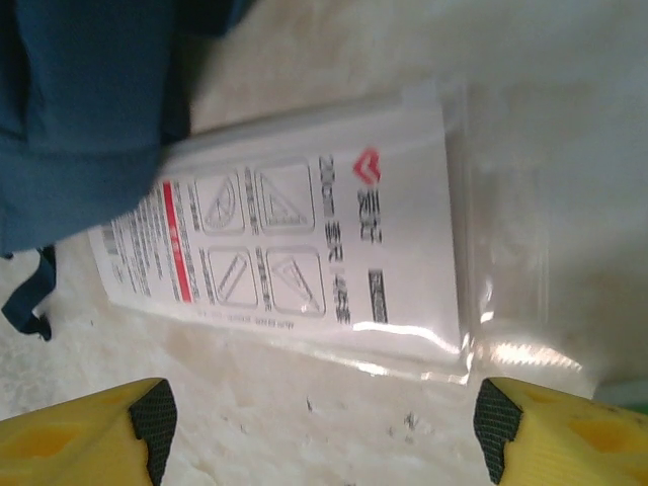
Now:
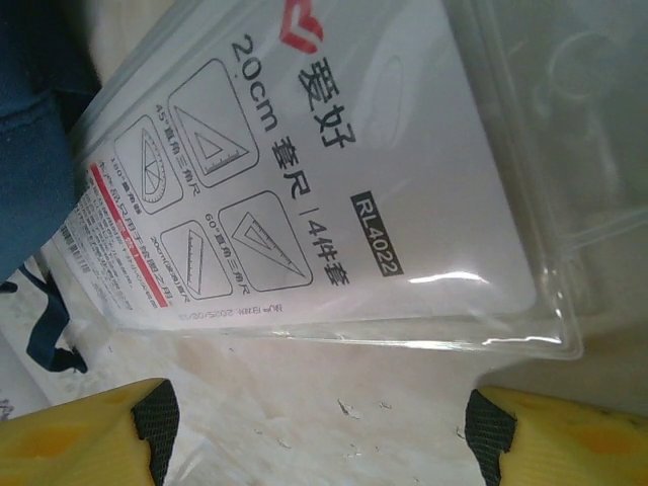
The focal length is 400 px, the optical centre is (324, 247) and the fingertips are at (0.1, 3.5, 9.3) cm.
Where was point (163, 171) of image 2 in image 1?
[233, 209]
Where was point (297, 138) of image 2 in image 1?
[344, 226]
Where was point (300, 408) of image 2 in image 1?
[270, 401]
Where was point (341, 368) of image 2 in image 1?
[320, 376]
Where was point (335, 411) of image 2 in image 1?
[301, 406]
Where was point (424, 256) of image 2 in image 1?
[403, 317]
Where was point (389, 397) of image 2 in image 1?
[348, 401]
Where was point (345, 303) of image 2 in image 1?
[343, 333]
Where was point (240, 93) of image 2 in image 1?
[314, 186]
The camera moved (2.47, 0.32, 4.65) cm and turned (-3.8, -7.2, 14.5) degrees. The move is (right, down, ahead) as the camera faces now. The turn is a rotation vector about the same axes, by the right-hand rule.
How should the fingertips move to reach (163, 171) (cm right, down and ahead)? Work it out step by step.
In image 1: (233, 209)
Lens distortion: small
Without the rotation = (233, 209) rotated by (3.8, 7.2, -14.5) degrees = (274, 201)
Disparity in x = 274 - 163 = 111 px
Pixels from centre = 274 - 324 = -50 px
Depth = (focal length × move right - pixels from centre × move ahead) / disparity = (400 × 2.47 - (-50) × 4.65) / 111 = (988 - (-232.5)) / 111 = 1220.5 / 111 = 11.0 cm
Right of the camera = (x - centre x) × depth / focal length = (163 - 324) × 11.0 / 400 = -4.4 cm
Down from the camera = (y - centre y) × depth / focal length = (171 - 247) × 11.0 / 400 = -2.1 cm
Offset = (right, down, depth) - fingertips = (-4.4, -2.1, 11.0) - (0.1, 3.5, 9.3) = (-4.5, -5.6, 1.7) cm
Is that point where the fingertips would close? no
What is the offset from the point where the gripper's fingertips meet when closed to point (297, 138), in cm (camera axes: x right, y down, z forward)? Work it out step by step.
In image 1: (344, 226)
Lens distortion: small
Without the rotation = (344, 226) rotated by (3.8, 7.2, -14.5) degrees = (385, 188)
Disparity in x = 385 - 297 = 88 px
Pixels from centre = 385 - 324 = 61 px
Depth = (focal length × move right - pixels from centre × move ahead) / disparity = (400 × 2.47 - 61 × 4.65) / 88 = (988 - 283.65) / 88 = 704.35 / 88 = 8.0 cm
Right of the camera = (x - centre x) × depth / focal length = (297 - 324) × 8.0 / 400 = -0.5 cm
Down from the camera = (y - centre y) × depth / focal length = (138 - 247) × 8.0 / 400 = -2.2 cm
Offset = (right, down, depth) - fingertips = (-0.5, -2.2, 8.0) - (0.1, 3.5, 9.3) = (-0.6, -5.7, -1.3) cm
Is that point where the fingertips would close? no
